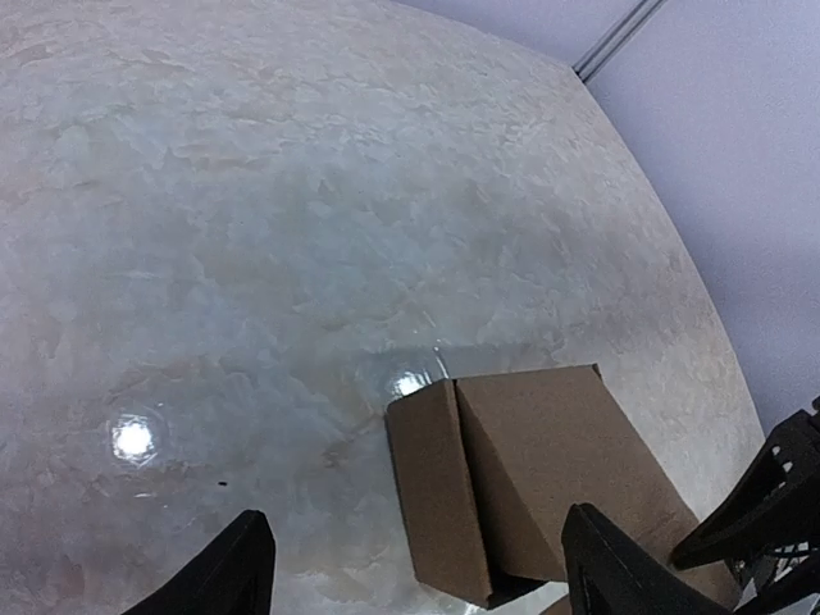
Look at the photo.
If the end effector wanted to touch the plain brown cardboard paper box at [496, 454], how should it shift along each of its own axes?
3.4cm right, 4.5cm down, 7.1cm forward
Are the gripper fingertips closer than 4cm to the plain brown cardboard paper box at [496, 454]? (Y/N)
N
